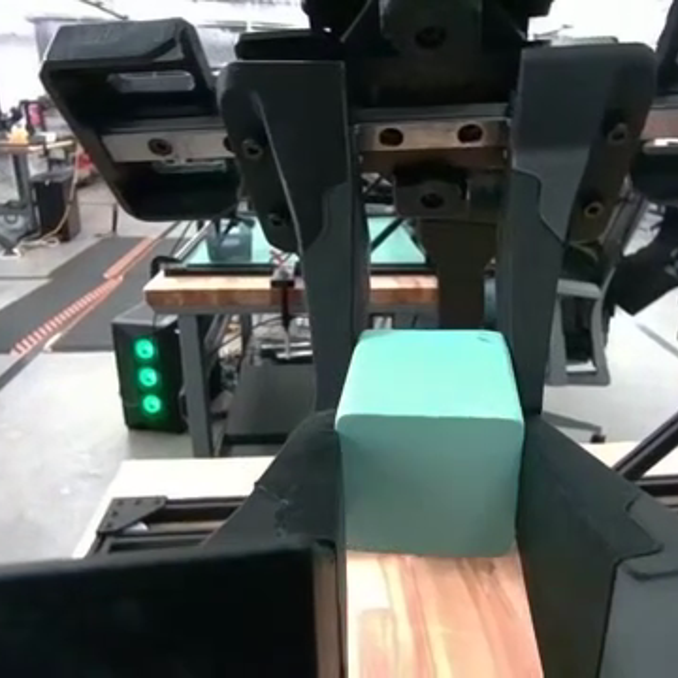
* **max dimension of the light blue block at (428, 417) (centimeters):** 4.1
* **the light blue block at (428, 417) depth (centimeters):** 9.5
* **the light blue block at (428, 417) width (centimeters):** 2.8
